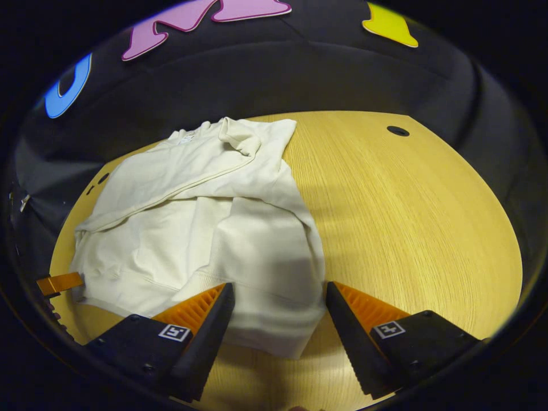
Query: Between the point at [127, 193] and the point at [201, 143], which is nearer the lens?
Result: The point at [127, 193].
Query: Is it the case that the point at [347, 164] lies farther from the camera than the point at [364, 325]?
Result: Yes.
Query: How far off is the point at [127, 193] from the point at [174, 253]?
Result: 8.1 inches.
